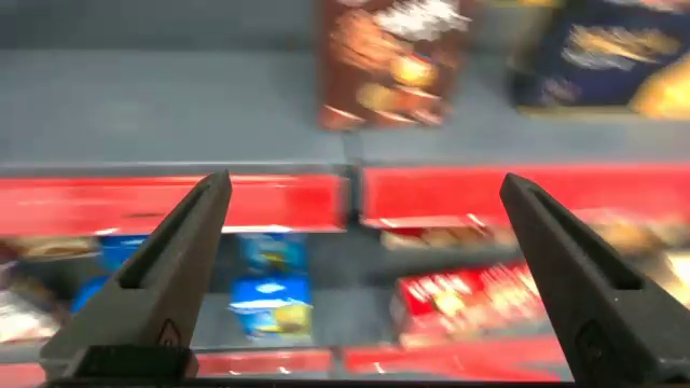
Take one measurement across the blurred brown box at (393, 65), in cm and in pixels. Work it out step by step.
Physical size: about 9.5 cm
Opposite edges: (319, 65), (459, 65)
Size in the image = 459 - 319 = 140 px
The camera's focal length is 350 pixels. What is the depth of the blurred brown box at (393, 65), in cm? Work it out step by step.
Distance from the camera = focal length * physical size / size in the image = 350 * 9.5 / 140 = 23.8 cm
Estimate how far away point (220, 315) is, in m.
0.594
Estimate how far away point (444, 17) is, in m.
0.211
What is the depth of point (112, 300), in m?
0.073
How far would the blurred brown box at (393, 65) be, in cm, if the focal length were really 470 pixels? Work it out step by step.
Distance from the camera = focal length * physical size / size in the image = 470 * 9.5 / 140 = 31.9 cm
